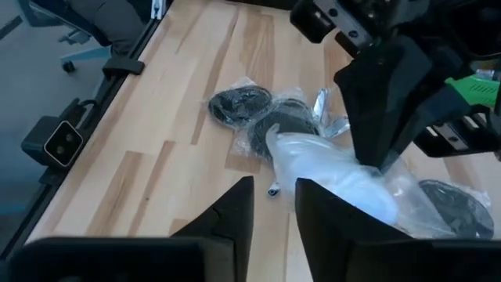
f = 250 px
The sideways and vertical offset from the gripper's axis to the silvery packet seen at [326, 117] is 10.4cm right and 4.6cm down.
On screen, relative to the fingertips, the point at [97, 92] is higher.
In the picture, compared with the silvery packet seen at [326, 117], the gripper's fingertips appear lower.
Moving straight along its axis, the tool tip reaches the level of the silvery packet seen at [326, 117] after 27.9cm.
